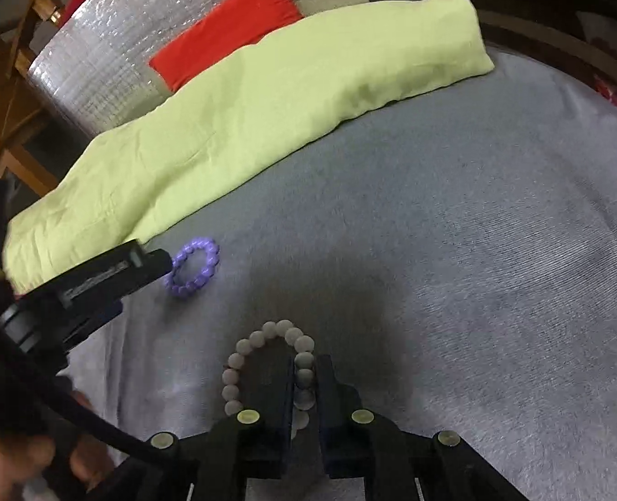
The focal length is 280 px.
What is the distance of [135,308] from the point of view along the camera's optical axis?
0.240 meters

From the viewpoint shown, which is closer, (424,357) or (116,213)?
(424,357)

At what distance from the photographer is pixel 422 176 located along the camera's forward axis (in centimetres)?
17.9

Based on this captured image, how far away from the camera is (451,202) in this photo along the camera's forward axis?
15.7 cm

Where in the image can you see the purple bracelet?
[195,273]

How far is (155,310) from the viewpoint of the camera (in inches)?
8.70

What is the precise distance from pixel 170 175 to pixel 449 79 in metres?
0.320

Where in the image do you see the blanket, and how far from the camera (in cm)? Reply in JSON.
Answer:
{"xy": [501, 241], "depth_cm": 13.0}

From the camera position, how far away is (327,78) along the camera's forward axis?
23.0 cm

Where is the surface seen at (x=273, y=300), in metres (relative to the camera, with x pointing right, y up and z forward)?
(-0.021, -0.031, 0.169)

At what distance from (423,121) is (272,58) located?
0.179m

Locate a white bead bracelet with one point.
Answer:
(271, 332)

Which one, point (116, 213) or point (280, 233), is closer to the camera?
point (280, 233)

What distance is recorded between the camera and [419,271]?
14.0 cm

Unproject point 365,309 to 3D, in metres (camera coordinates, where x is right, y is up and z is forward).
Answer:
(0.030, -0.030, 0.141)

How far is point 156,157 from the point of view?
27.0 cm

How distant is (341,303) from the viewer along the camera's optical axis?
0.486 feet

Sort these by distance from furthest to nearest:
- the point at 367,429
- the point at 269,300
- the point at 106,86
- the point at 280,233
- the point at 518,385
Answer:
the point at 106,86
the point at 280,233
the point at 269,300
the point at 518,385
the point at 367,429

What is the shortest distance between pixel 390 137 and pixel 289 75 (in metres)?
0.124

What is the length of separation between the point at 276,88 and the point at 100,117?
832 mm
